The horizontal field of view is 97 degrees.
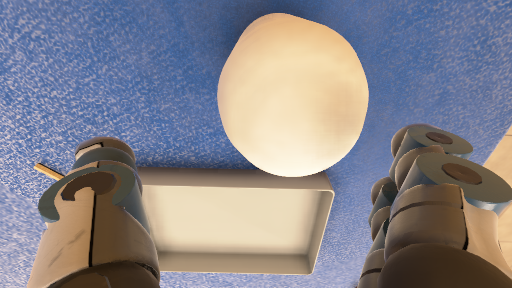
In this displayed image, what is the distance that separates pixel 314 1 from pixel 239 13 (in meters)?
0.089

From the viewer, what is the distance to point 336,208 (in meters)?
0.444

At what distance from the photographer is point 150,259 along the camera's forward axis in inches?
2.43

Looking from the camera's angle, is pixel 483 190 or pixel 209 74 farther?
pixel 209 74

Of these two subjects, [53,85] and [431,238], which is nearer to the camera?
[431,238]

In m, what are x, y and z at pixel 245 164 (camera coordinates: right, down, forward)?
(-0.018, 0.035, 0.390)

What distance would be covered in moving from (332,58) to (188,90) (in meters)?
0.246

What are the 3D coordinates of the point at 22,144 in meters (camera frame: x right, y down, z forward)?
(-0.383, 0.001, 0.374)

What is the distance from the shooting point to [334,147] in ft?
0.470

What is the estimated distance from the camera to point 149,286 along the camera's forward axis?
5.4cm

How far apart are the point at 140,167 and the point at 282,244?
1.088ft

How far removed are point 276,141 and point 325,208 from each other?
11.82 inches

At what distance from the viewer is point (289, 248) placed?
0.506 meters

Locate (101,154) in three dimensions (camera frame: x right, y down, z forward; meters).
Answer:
(-0.063, 0.004, 0.092)

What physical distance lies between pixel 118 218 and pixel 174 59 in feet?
0.920

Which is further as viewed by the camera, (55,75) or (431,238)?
(55,75)

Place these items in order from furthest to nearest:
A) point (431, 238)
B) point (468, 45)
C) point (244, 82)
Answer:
point (468, 45) → point (244, 82) → point (431, 238)

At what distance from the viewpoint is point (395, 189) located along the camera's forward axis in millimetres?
107

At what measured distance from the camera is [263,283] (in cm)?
58.9

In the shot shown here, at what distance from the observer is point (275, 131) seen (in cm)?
13.3

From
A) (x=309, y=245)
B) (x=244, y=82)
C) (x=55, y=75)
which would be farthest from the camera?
(x=309, y=245)

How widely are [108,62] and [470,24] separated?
0.461 metres

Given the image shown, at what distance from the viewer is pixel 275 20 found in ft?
0.533
